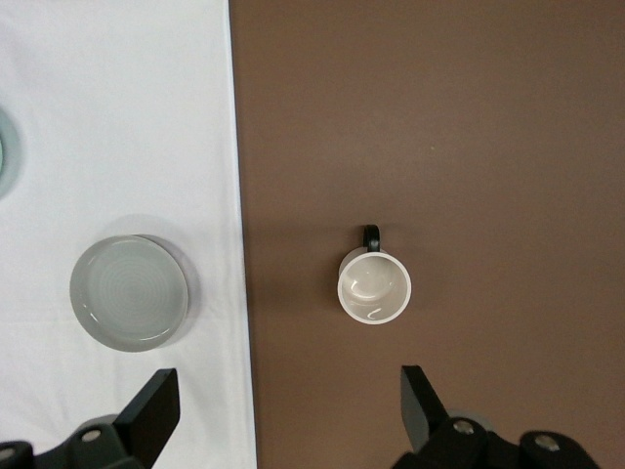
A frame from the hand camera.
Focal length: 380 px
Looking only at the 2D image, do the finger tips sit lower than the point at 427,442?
No.

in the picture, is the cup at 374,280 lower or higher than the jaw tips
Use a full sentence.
The cup at 374,280 is higher in the picture.

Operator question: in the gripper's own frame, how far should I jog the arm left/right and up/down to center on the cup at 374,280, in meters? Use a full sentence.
To line the gripper up with the cup at 374,280 in its own frame, it should move 0.104 m to the right and 0.054 m down.

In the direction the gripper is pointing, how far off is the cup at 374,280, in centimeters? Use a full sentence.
To be level with the cup at 374,280, the gripper must still advance 40.0 cm.

